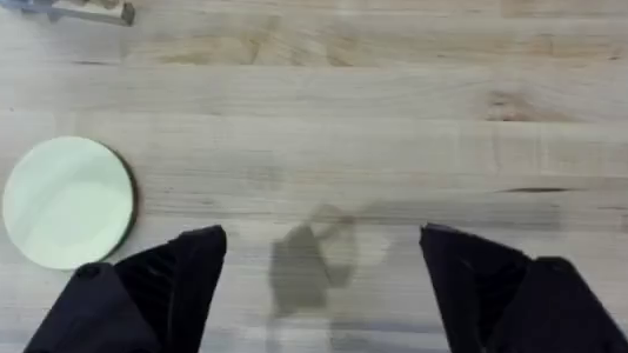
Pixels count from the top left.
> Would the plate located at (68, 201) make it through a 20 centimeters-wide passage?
yes
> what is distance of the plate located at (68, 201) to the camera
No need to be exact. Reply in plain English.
38 centimeters.
